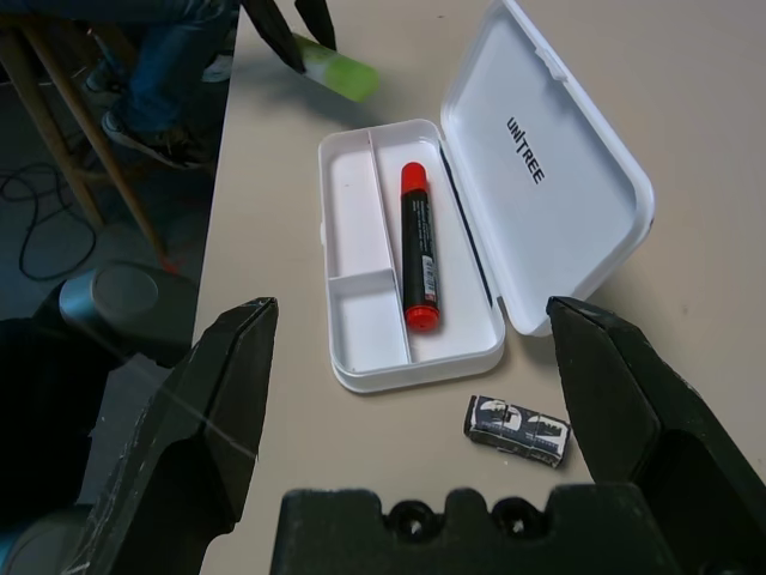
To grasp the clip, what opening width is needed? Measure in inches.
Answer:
0.8 inches
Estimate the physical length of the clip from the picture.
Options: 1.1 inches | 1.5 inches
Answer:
1.5 inches
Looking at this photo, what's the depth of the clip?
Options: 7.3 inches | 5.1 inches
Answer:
7.3 inches
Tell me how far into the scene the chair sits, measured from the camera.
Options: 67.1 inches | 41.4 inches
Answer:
41.4 inches
